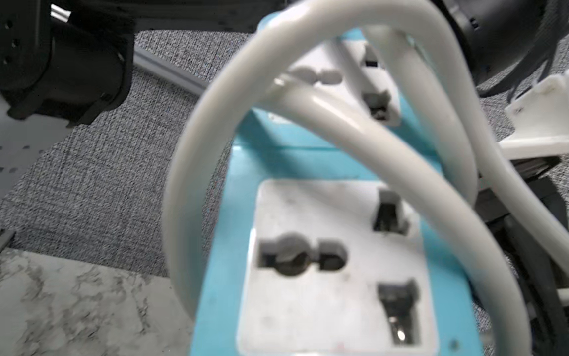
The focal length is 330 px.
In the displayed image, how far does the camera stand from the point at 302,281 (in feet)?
0.20

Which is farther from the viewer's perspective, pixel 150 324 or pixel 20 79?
pixel 150 324

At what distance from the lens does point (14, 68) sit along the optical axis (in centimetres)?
27.5

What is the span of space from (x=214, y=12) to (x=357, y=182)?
0.22m

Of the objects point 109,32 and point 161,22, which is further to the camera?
point 109,32

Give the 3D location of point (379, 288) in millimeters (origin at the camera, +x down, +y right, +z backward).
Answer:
(20, 18, -61)

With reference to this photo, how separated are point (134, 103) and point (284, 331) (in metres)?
0.79

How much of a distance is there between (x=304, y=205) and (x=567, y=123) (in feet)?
0.54

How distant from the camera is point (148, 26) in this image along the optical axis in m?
0.29

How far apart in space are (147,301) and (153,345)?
0.12m

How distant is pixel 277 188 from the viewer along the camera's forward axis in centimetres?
7.4

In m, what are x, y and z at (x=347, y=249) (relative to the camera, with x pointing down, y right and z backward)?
(0.013, 0.013, -0.065)

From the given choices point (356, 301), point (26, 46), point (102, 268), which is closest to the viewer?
point (356, 301)

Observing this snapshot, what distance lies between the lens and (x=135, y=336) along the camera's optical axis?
1.999 ft

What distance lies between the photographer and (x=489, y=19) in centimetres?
17.2

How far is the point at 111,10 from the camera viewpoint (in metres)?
0.28

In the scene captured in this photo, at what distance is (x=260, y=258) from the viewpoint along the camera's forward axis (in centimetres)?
6.7

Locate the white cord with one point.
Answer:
[409,151]
